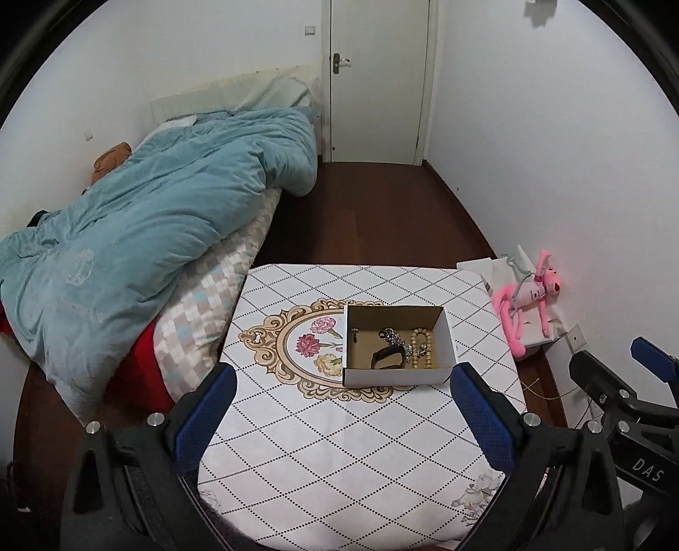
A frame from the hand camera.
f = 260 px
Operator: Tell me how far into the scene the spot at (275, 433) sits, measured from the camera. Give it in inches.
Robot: roughly 14.0 inches
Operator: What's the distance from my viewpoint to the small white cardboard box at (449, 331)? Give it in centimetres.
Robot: roughly 40.9 centimetres
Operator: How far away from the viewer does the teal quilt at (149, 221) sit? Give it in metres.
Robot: roughly 0.425 metres
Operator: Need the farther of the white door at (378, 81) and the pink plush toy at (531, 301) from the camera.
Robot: the white door
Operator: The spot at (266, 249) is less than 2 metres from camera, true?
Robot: yes
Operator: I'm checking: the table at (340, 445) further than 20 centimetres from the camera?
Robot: yes
